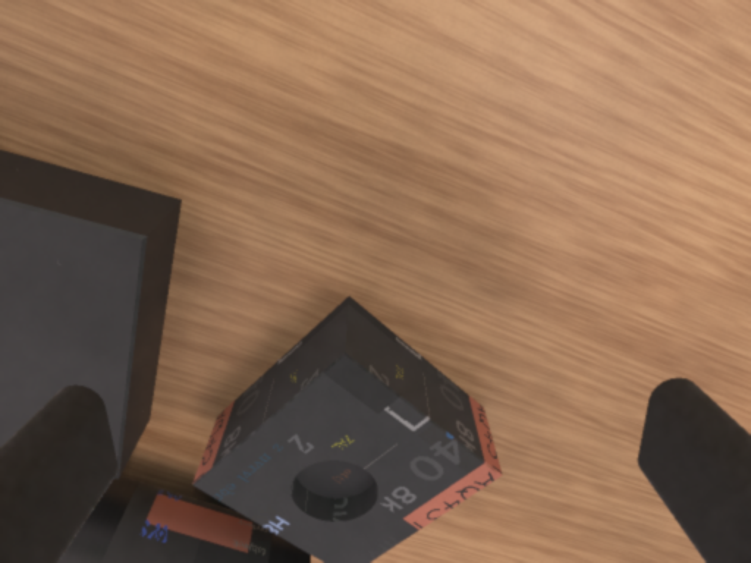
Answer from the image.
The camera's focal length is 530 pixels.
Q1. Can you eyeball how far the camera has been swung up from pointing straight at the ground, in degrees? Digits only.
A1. 28

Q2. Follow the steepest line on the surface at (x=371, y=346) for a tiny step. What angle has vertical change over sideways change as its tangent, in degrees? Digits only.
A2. 90

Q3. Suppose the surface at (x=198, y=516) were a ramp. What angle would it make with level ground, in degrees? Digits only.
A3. 74

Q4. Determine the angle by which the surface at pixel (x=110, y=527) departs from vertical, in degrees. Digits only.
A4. 13

